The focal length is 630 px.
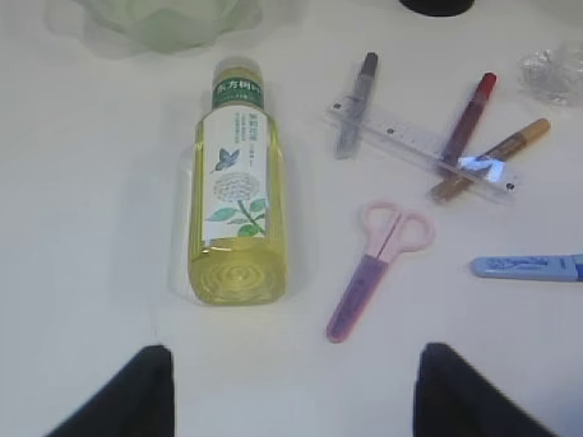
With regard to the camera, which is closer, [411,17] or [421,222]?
[421,222]

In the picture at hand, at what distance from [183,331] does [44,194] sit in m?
0.16

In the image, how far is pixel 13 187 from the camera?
0.47m

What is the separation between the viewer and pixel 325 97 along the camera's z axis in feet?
1.78

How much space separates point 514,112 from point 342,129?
0.15m

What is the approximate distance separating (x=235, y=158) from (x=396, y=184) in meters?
0.14

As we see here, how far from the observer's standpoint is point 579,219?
1.514 feet

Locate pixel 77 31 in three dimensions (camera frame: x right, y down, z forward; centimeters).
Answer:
(-20.4, -17.9, 59.9)

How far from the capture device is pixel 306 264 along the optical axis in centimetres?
43.1

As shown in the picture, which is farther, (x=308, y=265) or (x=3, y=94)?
(x=3, y=94)

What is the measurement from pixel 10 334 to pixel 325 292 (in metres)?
0.20

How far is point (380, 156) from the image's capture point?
0.50m

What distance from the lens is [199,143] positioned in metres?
0.43

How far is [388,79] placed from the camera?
1.842 feet

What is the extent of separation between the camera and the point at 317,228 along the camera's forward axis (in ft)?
1.48

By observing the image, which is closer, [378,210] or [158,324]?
[158,324]

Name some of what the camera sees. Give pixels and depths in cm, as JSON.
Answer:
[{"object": "yellow-green bottle", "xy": [237, 200], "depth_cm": 38.4}]

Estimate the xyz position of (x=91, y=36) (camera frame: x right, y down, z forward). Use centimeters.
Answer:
(-19.0, -17.3, 59.5)
